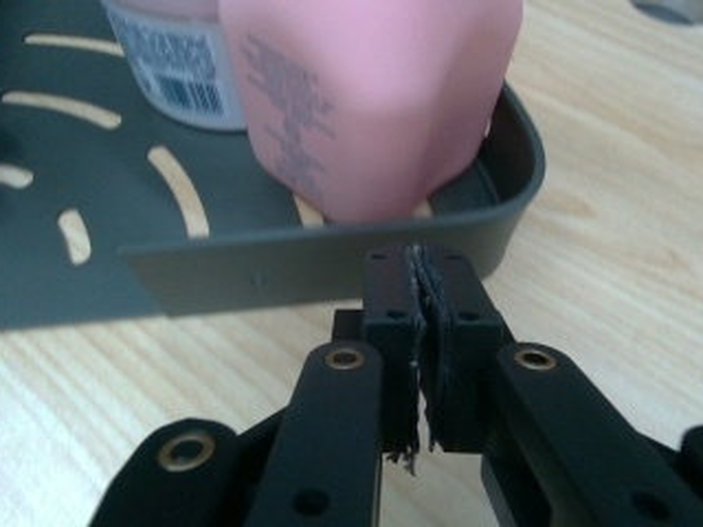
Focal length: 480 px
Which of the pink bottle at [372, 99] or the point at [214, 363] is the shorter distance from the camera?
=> the pink bottle at [372, 99]
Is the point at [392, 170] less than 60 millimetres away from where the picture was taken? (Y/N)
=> N
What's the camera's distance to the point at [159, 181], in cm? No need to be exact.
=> 18 centimetres
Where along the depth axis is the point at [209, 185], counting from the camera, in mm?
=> 184 millimetres
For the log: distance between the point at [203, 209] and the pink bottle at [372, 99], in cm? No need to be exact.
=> 9 centimetres
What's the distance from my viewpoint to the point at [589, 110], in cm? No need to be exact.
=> 21 centimetres
